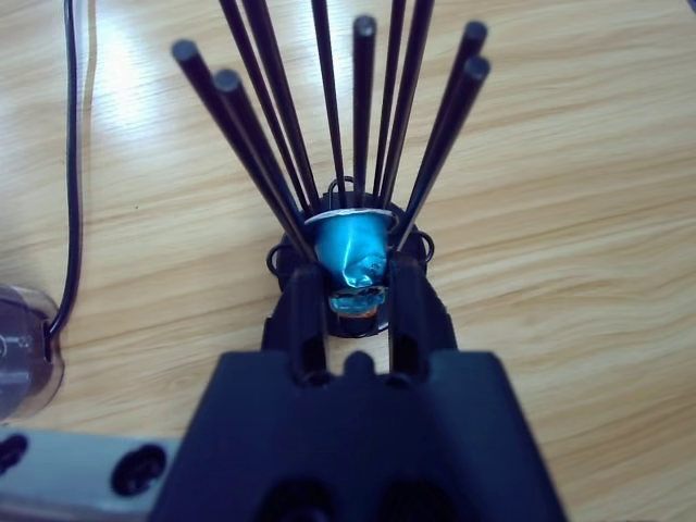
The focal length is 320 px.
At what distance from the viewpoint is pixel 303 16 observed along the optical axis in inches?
11.27

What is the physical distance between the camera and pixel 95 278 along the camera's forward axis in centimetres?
23.8

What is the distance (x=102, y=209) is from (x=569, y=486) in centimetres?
39.2

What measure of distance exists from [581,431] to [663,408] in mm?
65

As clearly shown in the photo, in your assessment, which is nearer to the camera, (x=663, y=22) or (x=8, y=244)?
(x=8, y=244)

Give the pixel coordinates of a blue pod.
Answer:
(350,248)

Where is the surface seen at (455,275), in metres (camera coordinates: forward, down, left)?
(0.242, -0.001, -0.073)

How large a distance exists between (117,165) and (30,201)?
74mm

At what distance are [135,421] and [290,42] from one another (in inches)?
12.73

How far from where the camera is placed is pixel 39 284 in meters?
0.237

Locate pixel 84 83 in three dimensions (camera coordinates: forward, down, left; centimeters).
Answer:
(27.2, -16.8, 23.7)

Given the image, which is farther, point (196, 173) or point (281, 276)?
point (196, 173)

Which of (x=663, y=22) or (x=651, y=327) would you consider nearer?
(x=651, y=327)

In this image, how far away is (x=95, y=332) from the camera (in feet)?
0.756

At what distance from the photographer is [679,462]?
8.48 inches

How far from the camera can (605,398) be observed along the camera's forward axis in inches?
8.83

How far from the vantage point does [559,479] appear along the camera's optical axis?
0.213 metres

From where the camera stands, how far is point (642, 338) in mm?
233
